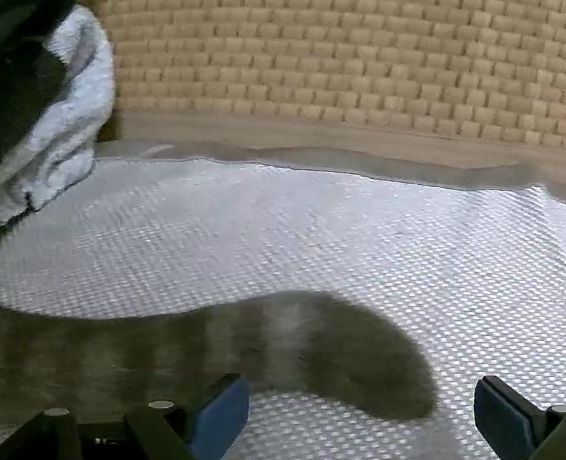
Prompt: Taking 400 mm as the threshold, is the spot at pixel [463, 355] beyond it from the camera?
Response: Nope

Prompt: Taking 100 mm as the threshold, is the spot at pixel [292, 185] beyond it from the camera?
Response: Yep

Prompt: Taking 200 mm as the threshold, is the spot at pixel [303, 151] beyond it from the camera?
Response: Yep

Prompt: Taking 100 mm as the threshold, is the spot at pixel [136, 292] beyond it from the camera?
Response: Yep

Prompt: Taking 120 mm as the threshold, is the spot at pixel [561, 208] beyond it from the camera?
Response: Yep

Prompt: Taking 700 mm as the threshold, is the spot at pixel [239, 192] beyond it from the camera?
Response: Nope

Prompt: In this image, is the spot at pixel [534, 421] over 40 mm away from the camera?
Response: Yep

